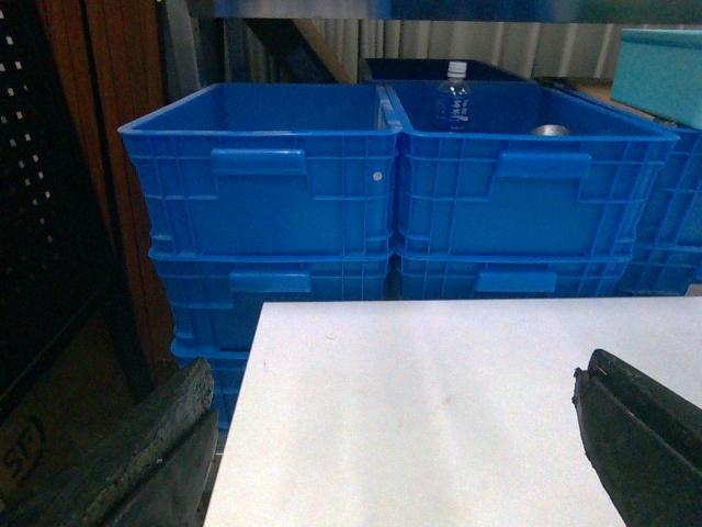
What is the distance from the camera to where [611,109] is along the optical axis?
662 millimetres

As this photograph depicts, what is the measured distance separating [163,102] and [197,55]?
0.422ft

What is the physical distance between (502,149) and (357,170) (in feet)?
0.545

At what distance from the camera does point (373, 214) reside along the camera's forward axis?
53.9 cm

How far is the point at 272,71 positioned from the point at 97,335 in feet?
2.835

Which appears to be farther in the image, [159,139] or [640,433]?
[159,139]

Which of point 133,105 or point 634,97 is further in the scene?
point 133,105

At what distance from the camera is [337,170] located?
1.657ft

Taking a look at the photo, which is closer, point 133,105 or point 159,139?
point 159,139

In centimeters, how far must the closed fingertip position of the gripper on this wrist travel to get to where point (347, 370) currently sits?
37.8

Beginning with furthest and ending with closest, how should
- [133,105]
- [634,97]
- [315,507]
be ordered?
[133,105] → [634,97] → [315,507]

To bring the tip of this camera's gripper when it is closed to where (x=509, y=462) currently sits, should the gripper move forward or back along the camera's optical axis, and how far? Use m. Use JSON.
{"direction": "forward", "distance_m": 0.271}

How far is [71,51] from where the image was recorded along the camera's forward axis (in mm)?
799

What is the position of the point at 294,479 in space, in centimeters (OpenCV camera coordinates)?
(-5.4, 16.4, 35.5)

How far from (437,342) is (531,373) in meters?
0.105

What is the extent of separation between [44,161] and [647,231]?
0.993 metres

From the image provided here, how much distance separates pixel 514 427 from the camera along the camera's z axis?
1.323ft

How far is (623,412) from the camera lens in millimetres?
83

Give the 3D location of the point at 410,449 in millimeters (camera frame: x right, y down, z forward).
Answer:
(42, 150, 381)

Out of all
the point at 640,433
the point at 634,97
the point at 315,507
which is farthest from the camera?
the point at 634,97

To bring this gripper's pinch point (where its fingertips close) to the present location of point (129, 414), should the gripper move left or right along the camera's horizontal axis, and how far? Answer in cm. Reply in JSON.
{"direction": "left", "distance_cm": 5.2}

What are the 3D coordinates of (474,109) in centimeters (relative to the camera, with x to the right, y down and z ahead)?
(22.2, -32.6, 87.1)

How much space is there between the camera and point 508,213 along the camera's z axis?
0.544 metres

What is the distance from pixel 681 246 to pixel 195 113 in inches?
28.96

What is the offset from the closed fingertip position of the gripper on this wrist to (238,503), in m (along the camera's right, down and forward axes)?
(-0.102, 0.152, 0.236)

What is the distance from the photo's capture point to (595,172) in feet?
1.700

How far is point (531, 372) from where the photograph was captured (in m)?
0.470
